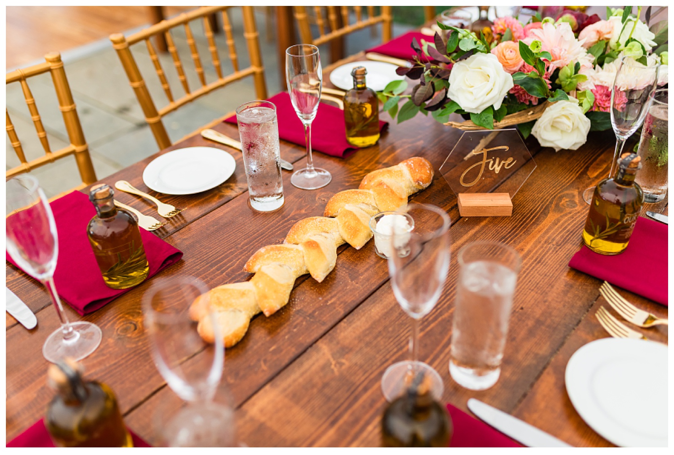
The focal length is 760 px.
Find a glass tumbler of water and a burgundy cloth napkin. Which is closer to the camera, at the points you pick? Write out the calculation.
Glass tumbler of water: pixel (482, 313), depth: about 76.5 cm
Burgundy cloth napkin: pixel (82, 259), depth: about 102.4 cm
Compare the depths: 76.5 < 102.4
Answer: glass tumbler of water
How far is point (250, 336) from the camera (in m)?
0.89
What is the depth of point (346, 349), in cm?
87.2
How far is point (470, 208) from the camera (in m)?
1.08
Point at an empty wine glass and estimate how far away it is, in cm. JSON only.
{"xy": [418, 286], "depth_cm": 75.0}
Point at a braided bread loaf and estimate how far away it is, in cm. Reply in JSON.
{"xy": [308, 250], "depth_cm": 97.5}
